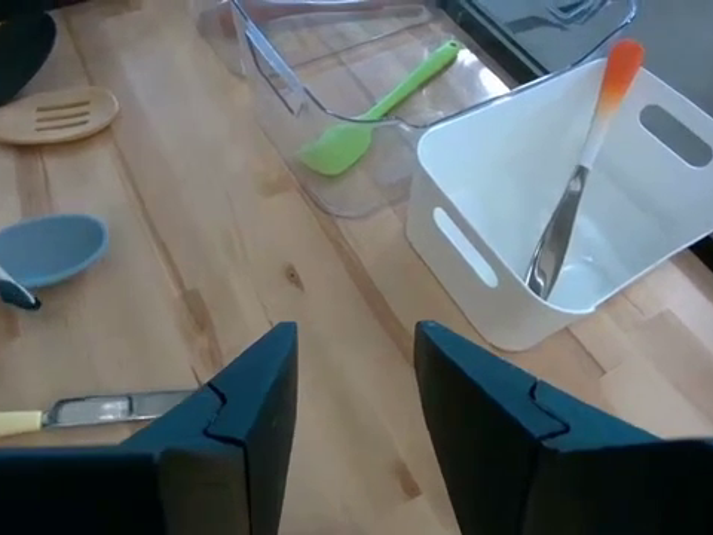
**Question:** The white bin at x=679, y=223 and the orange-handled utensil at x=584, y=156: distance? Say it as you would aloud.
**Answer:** nine centimetres

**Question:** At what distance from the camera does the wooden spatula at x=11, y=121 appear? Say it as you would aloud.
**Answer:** thirty-six centimetres

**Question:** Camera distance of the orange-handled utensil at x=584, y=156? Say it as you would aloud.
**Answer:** thirty-four centimetres

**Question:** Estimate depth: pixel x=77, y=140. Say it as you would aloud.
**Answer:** thirty-seven centimetres

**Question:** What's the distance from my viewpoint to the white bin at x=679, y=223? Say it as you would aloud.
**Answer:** thirty-six centimetres

